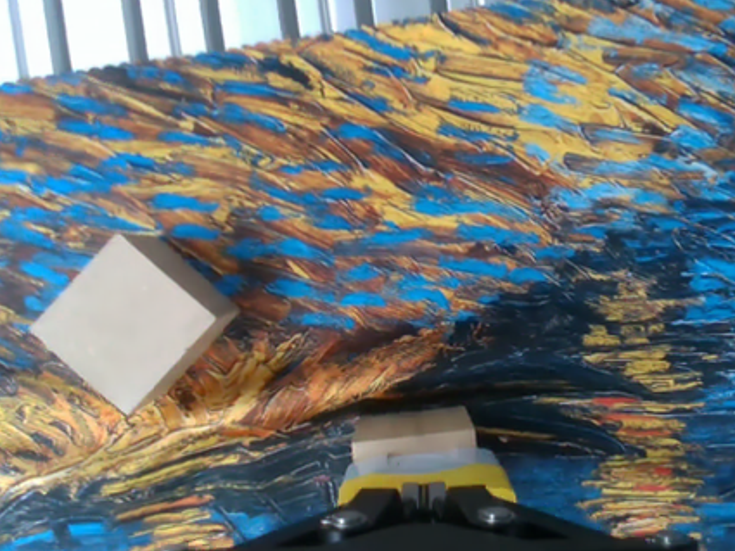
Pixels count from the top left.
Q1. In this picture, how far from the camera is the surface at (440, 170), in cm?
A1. 41.7 centimetres.

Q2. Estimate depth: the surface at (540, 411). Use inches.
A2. 16.4 inches.

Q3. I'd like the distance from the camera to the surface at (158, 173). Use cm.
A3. 42.2 centimetres.

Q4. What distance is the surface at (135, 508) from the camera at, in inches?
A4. 16.7 inches.

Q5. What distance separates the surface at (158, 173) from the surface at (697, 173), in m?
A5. 0.288 metres.

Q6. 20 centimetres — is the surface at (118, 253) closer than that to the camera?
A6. No.

